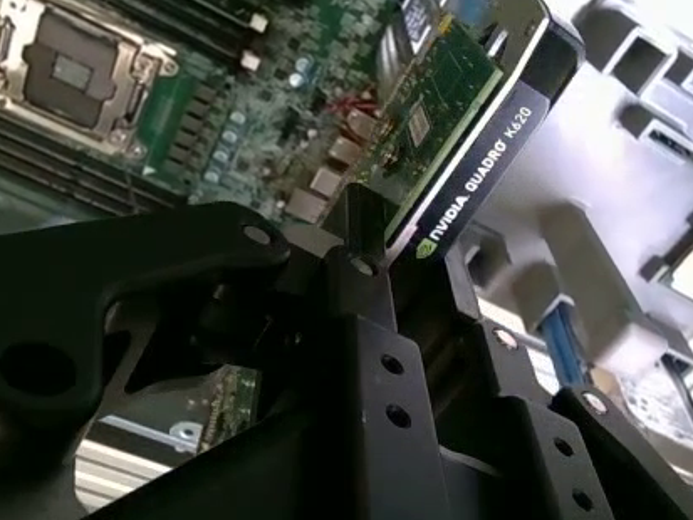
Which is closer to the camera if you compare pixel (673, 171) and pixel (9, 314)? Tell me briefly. Of pixel (9, 314) and pixel (673, 171), the one nearer the lens is pixel (9, 314).
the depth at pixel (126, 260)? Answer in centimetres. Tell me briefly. Relative to the camera, pixel (126, 260) sits at a depth of 8.8 centimetres.
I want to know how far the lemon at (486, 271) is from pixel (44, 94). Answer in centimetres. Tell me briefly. There isn't a lemon in this view.
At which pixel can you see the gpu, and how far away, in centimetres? (480, 114), 12.3 centimetres
